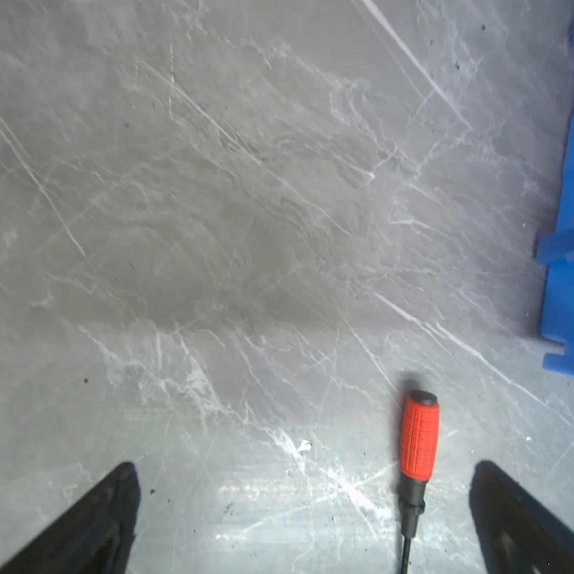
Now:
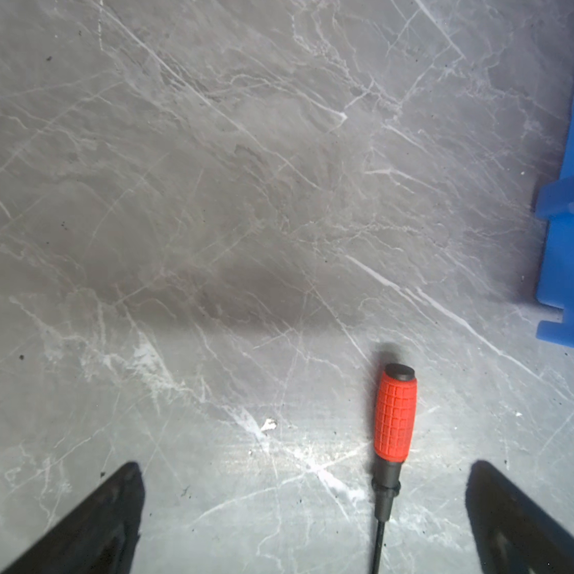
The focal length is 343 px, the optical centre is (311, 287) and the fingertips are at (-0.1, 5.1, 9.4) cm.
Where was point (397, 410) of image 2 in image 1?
[422, 432]
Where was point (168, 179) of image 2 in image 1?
[222, 225]
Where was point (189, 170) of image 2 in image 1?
[240, 218]
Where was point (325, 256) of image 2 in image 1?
[356, 294]
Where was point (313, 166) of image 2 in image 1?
[346, 216]
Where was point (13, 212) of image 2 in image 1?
[87, 252]
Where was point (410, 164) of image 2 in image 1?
[428, 216]
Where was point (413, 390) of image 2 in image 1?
[436, 414]
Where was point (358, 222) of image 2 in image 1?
[385, 264]
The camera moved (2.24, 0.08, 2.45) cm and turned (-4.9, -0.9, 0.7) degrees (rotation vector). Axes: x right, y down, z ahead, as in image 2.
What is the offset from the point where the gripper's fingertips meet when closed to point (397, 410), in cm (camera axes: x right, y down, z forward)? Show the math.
Same point in image 1: (422, 432)
Lens distortion: small
Corrected for the turn = (422, 432) rotated by (4.9, 0.9, -0.7) degrees = (426, 398)
Parallax in x = 426 - 397 = 29 px
Pixels from centre = 426 - 311 = 115 px
Depth = (focal length * move right - pixels from centre * move ahead) / parallax = (343 * 2.24 - 115 * 2.45) / 29 = (768.32 - 281.75) / 29 = 486.57 / 29 = 16.8 cm
Right of the camera: about 4.2 cm
Down from the camera: about 5.6 cm
From the fingertips = (right, down, depth) - fingertips = (4.2, 5.6, 16.8) - (-0.1, 5.1, 9.4) = (4.3, 0.5, 7.4) cm
Would the fingertips close on that exact spot? no
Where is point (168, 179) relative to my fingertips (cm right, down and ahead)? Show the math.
Same point in image 1: (222, 225)
Lens distortion: small
Corrected for the turn = (222, 225) rotated by (4.9, 0.9, -0.7) degrees = (225, 196)
Parallax in x = 225 - 168 = 57 px
Pixels from centre = 225 - 311 = -86 px
Depth = (focal length * move right - pixels from centre * move ahead) / parallax = (343 * 2.24 - (-86) * 2.45) / 57 = (768.32 - (-210.7)) / 57 = 979.02 / 57 = 17.2 cm
Right of the camera: about -7.2 cm
Down from the camera: about -5.1 cm
From the fingertips = (right, down, depth) - fingertips = (-7.2, -5.1, 17.2) - (-0.1, 5.1, 9.4) = (-7.1, -10.2, 7.8) cm
Would the fingertips close on that exact spot? no
